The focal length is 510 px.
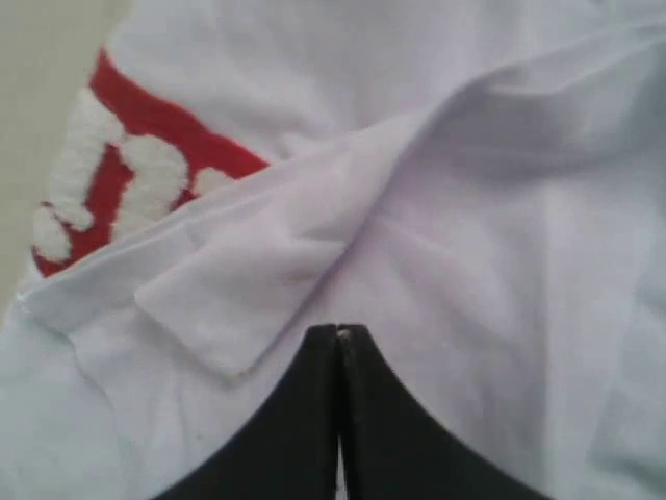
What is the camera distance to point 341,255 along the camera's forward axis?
166 millimetres

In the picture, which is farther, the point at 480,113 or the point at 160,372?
the point at 160,372

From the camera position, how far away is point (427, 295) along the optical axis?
158mm

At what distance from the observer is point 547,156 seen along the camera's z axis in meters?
0.141

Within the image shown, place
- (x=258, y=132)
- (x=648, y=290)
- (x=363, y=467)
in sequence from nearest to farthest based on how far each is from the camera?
(x=363, y=467) < (x=648, y=290) < (x=258, y=132)

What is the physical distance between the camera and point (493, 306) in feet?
0.491

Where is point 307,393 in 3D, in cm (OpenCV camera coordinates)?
(-0.4, 2.8, 8.6)

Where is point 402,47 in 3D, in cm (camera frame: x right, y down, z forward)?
(2.1, -5.4, 15.4)

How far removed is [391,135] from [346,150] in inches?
0.58

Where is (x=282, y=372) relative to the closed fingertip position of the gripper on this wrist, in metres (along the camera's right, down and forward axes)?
(-0.018, 0.018, 0.057)

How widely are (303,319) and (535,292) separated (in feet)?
0.240

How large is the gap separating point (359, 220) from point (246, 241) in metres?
0.037

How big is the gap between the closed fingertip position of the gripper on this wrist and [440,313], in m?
0.049

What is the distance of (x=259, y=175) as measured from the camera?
0.536 ft

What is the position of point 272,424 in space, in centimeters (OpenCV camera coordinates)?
(-0.9, 2.9, 7.6)

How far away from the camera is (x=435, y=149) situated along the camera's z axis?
15.3 cm

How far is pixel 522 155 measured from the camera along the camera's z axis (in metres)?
0.143

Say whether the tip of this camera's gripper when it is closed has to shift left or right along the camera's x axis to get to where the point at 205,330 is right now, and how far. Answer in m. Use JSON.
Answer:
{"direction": "left", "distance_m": 0.045}

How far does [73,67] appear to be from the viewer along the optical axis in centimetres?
20.8

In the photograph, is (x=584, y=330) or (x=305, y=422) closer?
(x=305, y=422)

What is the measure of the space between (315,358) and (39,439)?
0.636 ft

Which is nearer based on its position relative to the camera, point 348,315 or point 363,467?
point 363,467

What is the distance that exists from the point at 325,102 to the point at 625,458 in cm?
13.4

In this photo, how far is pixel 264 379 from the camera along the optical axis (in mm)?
179

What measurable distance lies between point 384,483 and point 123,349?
16.9cm

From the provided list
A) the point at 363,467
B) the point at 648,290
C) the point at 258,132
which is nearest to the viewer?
the point at 363,467

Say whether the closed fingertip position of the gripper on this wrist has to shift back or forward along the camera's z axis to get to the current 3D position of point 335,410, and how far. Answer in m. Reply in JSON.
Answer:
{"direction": "back", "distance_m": 0.025}
